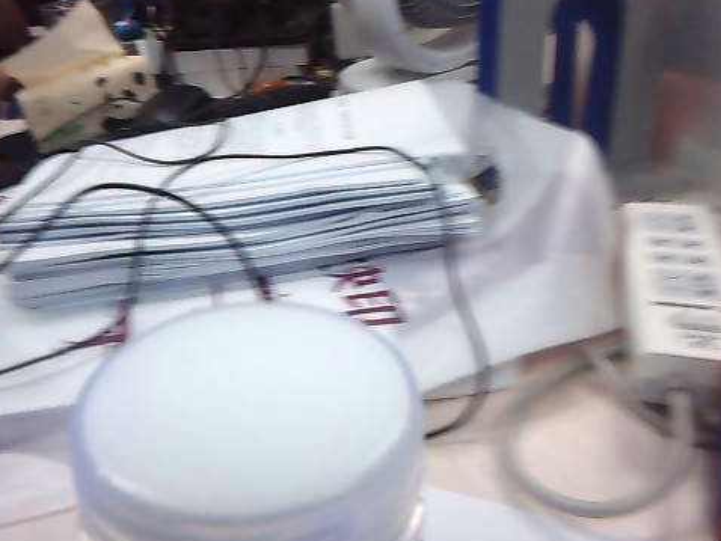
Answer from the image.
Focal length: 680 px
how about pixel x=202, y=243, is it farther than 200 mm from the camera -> Yes
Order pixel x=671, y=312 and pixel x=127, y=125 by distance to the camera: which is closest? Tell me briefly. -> Pixel x=671, y=312, it seems.
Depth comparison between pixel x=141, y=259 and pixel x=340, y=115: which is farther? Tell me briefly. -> Pixel x=340, y=115 is further away.
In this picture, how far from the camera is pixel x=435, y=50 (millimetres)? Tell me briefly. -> Around 733 mm.
